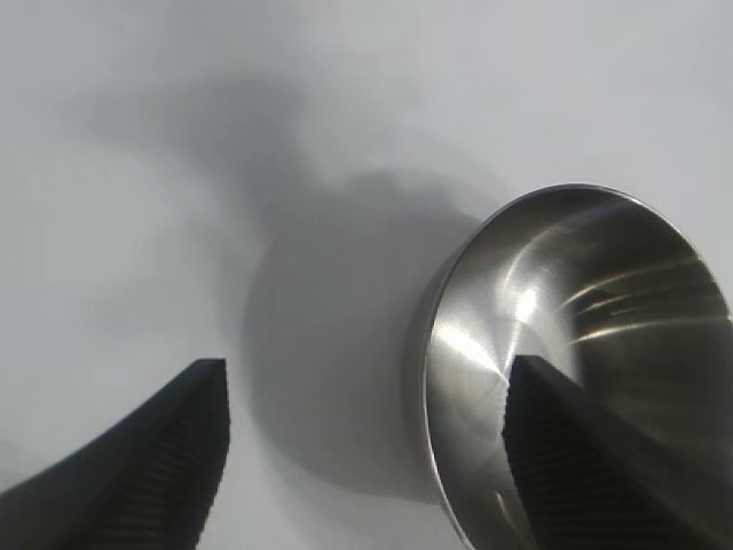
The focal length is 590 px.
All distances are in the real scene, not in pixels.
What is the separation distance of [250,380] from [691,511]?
9.79 inches

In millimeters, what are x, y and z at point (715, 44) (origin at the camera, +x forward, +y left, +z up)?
(442, -256, 160)

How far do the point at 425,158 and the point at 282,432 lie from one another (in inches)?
6.68

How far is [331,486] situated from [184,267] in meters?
0.136

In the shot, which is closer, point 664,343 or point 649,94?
point 664,343

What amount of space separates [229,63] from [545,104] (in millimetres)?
198

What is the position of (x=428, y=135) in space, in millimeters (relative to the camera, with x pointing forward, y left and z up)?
(341, -32, 71)

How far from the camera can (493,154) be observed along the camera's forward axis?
356 mm

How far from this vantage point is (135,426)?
90 millimetres

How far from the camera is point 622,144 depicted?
399mm

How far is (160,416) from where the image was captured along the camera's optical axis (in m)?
0.092

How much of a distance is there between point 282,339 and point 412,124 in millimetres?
142

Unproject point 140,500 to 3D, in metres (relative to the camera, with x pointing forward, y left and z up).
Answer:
(0.079, 0.031, -0.032)

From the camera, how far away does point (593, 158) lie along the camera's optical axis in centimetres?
38.7

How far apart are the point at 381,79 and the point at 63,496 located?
0.295 metres

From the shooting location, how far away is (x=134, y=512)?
0.076 meters

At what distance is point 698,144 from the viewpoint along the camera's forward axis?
0.429 meters

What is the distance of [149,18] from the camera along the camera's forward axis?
0.288m

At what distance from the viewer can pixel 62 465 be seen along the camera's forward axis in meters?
0.080

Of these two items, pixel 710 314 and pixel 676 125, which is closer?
pixel 710 314

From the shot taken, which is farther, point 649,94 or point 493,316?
point 649,94
